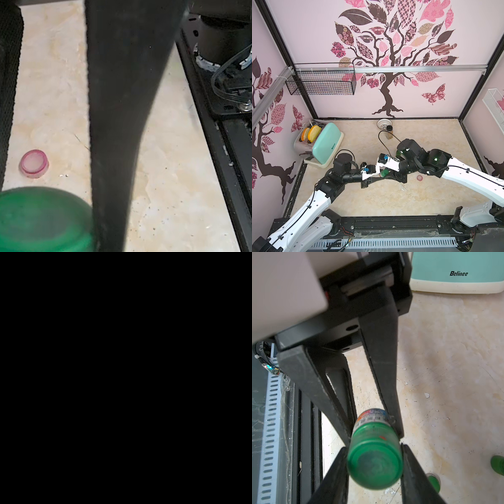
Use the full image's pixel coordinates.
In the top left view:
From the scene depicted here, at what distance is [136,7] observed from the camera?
0.206 ft

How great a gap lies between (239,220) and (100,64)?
13.14 inches

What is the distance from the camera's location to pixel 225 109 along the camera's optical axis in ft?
1.492

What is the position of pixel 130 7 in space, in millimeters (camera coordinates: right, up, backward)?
(0, 20, -63)

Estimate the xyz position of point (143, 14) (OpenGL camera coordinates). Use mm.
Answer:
(3, 19, -63)

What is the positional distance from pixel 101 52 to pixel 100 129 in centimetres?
1.5

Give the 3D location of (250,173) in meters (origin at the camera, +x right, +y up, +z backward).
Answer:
(0.120, -0.044, -0.402)

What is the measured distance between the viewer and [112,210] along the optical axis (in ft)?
0.268

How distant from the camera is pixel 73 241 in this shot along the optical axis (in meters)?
0.077

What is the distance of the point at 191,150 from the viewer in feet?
1.380

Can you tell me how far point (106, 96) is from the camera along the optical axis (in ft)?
0.228

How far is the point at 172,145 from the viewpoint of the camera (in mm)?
426

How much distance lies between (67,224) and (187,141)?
1.171 ft

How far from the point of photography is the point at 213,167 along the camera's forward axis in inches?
15.97

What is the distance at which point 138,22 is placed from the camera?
0.210 feet
